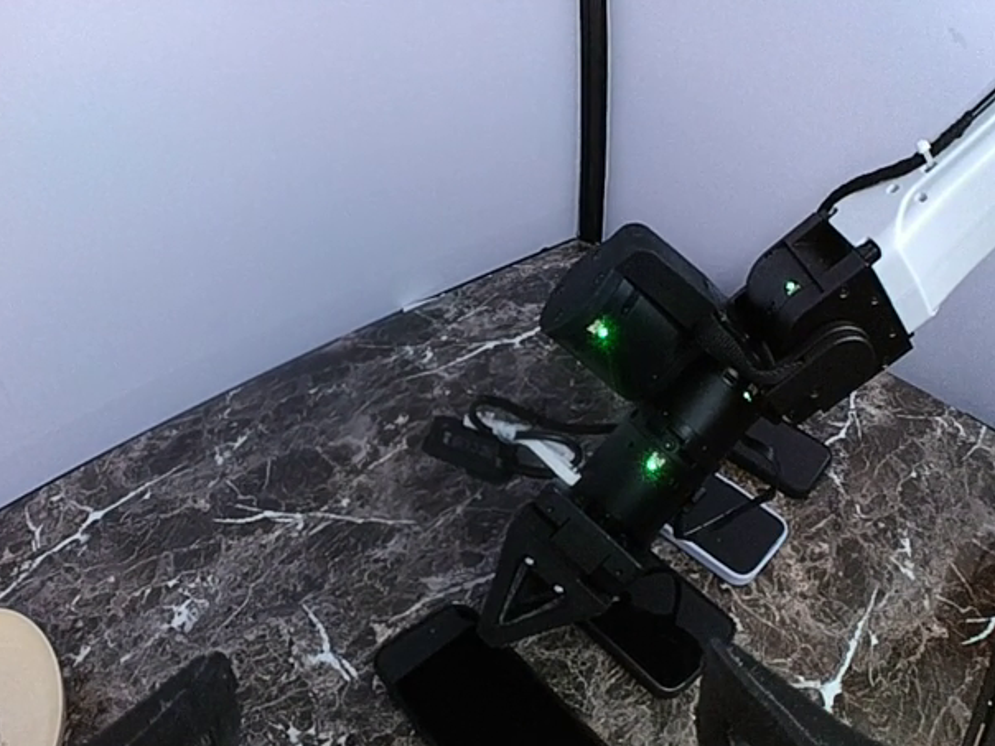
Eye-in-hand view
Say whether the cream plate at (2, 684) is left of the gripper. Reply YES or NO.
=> YES
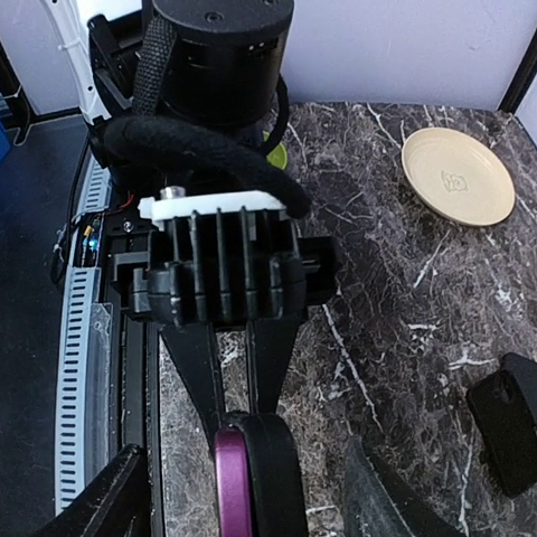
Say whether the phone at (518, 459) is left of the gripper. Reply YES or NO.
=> NO
